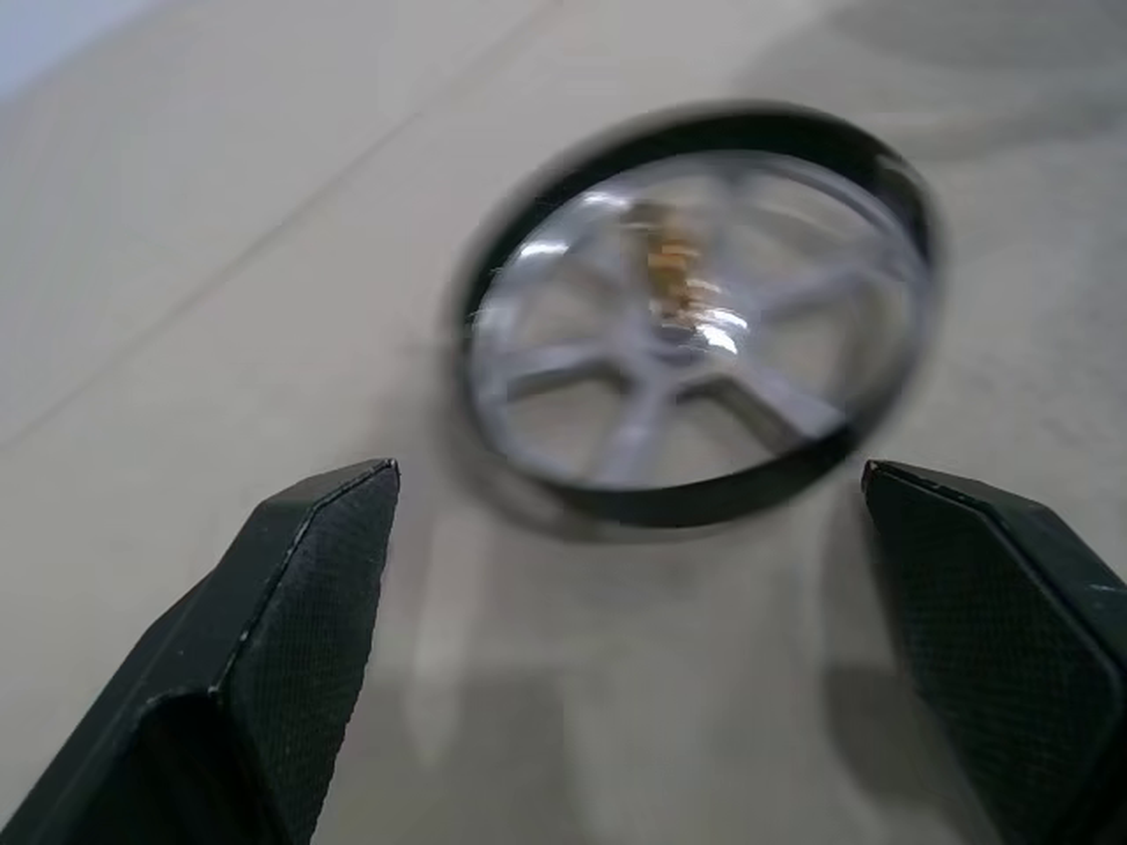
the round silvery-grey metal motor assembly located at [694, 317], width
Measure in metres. About 0.088 metres.
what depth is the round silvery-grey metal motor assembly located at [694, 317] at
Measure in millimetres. About 128 millimetres.
